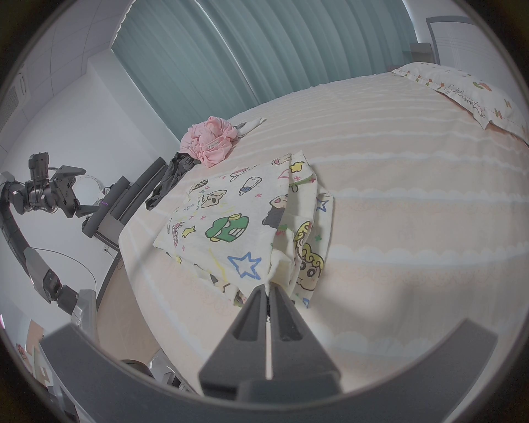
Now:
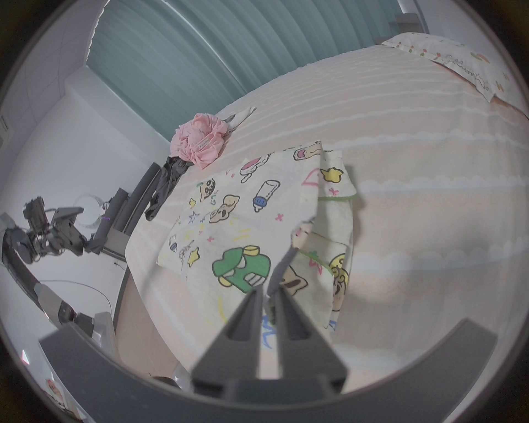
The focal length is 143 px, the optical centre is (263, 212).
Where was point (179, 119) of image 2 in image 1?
[190, 119]
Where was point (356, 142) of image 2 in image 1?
[346, 157]
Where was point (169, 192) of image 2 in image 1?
[172, 185]
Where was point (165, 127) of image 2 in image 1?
[176, 125]
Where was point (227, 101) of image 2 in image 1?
[240, 109]
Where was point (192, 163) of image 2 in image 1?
[199, 162]
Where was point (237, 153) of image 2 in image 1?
[243, 157]
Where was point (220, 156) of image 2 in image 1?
[226, 158]
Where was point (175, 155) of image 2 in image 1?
[184, 152]
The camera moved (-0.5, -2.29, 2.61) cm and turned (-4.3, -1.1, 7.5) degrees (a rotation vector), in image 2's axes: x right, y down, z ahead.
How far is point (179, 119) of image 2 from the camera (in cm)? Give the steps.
In image 1: (190, 119)
Lens distortion: too large to triangulate
Depth by eye ~ 161.7 cm
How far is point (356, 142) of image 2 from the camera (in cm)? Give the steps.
In image 1: (346, 157)
Lens distortion: too large to triangulate
Depth by eye ~ 16.3 cm
